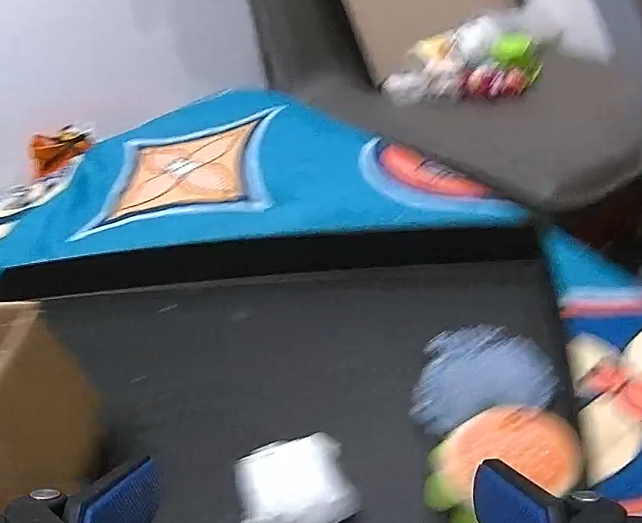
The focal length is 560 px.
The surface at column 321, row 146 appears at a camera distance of 48 centimeters.
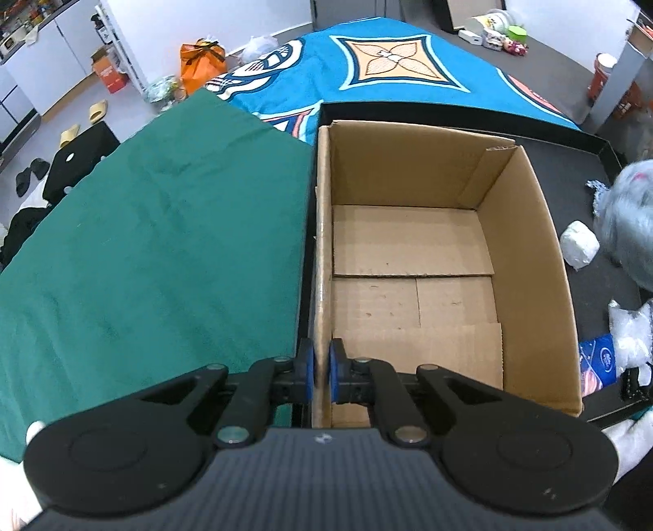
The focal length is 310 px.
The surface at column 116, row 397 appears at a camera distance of 22 centimeters.
